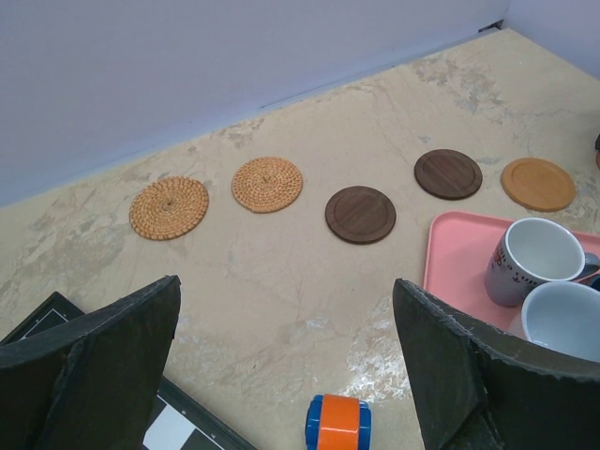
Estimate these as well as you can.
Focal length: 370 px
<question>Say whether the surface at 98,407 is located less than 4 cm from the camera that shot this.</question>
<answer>No.</answer>
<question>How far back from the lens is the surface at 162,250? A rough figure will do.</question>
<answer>46 cm.</answer>
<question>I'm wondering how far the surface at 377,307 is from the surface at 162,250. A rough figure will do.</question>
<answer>27 cm.</answer>
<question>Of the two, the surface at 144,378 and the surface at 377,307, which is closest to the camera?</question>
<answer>The surface at 144,378.</answer>
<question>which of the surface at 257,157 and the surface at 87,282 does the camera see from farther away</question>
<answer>The surface at 257,157.</answer>
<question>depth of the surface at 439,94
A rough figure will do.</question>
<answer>61 cm.</answer>
